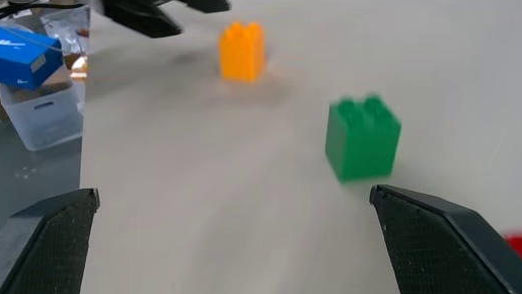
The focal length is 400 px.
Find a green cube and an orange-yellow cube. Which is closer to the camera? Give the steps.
Green cube: pixel (364, 130), depth ≈ 22.1 cm
Orange-yellow cube: pixel (242, 61), depth ≈ 34.3 cm
Comparison: 22.1 < 34.3
Closer to the camera: green cube
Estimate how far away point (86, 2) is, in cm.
38.1
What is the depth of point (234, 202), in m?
0.238
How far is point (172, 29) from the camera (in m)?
0.366
